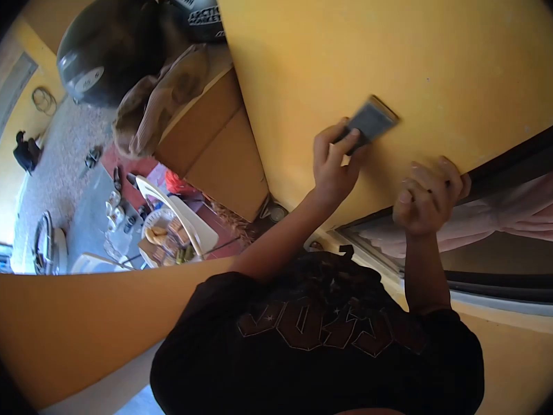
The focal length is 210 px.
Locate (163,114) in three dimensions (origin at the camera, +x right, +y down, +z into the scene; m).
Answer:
(-0.177, -0.143, 0.273)

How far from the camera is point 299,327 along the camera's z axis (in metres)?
0.216

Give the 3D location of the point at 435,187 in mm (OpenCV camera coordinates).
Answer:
(191, -23, 203)

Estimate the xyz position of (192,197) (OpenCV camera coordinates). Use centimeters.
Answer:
(-59.9, -6.5, 142.8)

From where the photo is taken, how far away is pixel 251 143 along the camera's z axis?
0.627m

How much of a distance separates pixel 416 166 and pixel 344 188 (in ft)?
0.394

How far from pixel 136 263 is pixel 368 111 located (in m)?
1.433

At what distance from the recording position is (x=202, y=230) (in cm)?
103.3

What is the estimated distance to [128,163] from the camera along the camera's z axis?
1810 millimetres

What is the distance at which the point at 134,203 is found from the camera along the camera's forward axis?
1.897 m

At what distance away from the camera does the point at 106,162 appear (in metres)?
1.862

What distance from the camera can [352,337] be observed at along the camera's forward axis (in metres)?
0.203

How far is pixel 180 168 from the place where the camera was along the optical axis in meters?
0.400

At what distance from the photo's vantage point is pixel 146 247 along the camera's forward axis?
1.030 m
